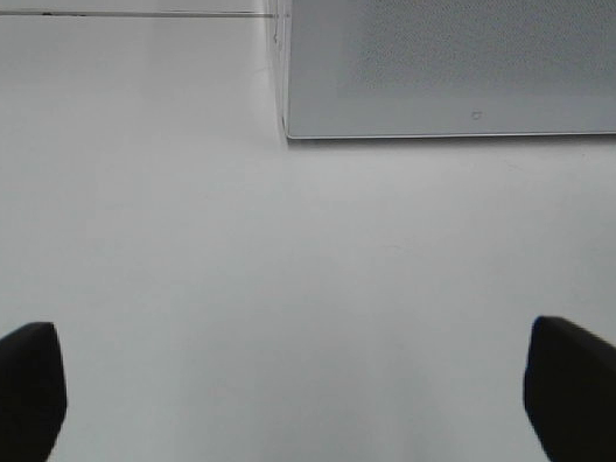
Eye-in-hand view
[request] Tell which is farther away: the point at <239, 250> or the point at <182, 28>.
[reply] point at <182, 28>
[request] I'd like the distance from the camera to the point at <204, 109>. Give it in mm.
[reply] 551
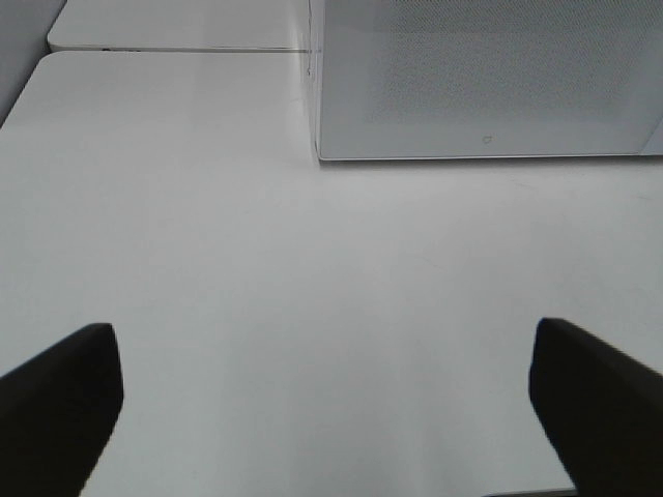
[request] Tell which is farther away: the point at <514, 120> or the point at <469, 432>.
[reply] point at <514, 120>
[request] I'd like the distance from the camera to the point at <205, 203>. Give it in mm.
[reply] 501
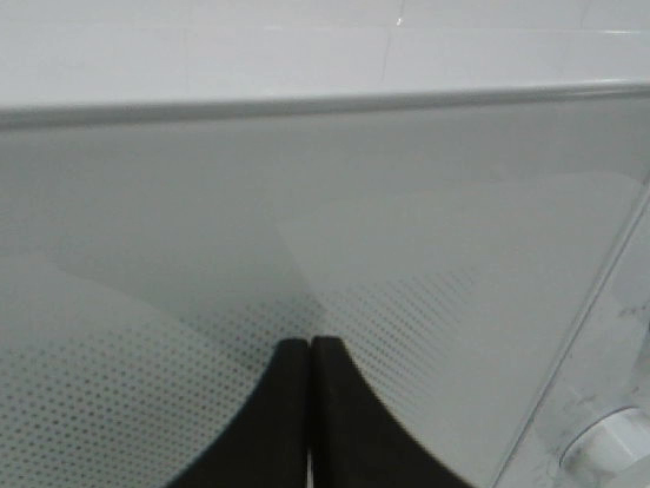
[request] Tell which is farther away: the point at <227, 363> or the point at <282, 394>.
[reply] point at <227, 363>
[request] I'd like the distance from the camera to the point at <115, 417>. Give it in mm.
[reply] 115
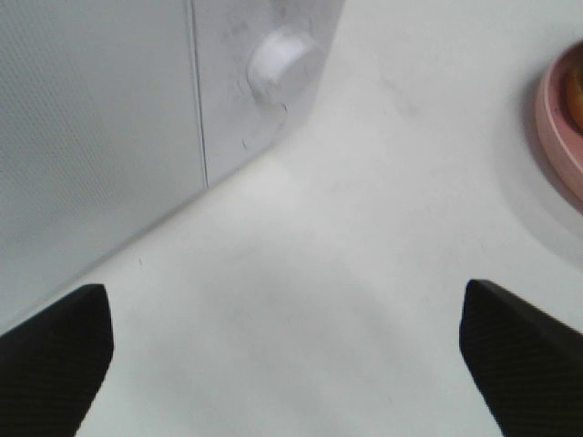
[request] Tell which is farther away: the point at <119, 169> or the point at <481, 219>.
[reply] point at <481, 219>
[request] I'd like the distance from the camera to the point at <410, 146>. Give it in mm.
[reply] 376
